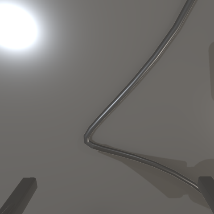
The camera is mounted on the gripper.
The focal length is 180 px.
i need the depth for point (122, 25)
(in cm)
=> Around 14.4 cm
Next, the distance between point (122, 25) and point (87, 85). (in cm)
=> Around 5.8 cm
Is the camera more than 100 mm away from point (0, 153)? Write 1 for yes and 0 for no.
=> 1
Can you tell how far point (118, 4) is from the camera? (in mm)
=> Around 139 mm
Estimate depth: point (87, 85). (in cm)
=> Around 16.0 cm
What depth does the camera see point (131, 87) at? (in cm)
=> Around 15.4 cm
